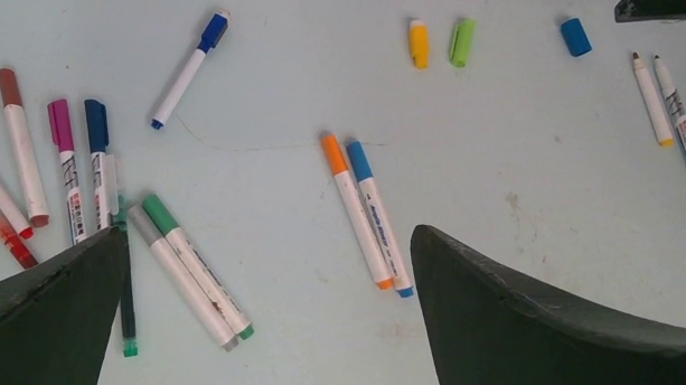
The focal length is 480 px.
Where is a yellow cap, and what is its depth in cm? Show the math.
Position in the image: (420, 46)
Edge pixels: (419, 20), (419, 68)
Apparent size = 68 - 20 = 48 px
Physical size ≈ 4.0 cm
Distance = focal length · physical size / apparent size = 480 · 4.0 / 48 = 40.0 cm
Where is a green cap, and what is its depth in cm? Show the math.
Position in the image: (159, 214)
Edge pixels: (146, 197), (171, 230)
Apparent size = √((171 - 146)² + (230 - 197)²) = 41 px
Physical size ≈ 3.0 cm
Distance = focal length · physical size / apparent size = 480 · 3.0 / 41 = 35.1 cm
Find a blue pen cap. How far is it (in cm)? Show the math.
Position in the image: (96, 116)
Edge pixels: (94, 100), (100, 151)
Apparent size = √((100 - 94)² + (151 - 100)²) = 51 px
Physical size ≈ 3.8 cm
Distance = focal length · physical size / apparent size = 480 · 3.8 / 51 = 35.8 cm
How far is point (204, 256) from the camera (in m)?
0.350
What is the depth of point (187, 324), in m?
0.338
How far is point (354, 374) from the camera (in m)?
0.344
